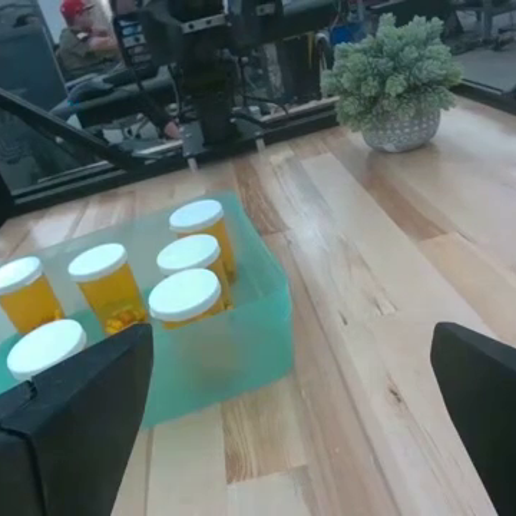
- Q: in the gripper frame, how should the end effector translate to align with the white cap at (55, 341)? Give it in cm. Roughly is fine.
- 12 centimeters left / 8 centimeters down
- Estimate how much forward motion is left before the fingertips draw even with the white cap at (55, 341). Give it in cm. Roughly is fine.
- 14 centimeters
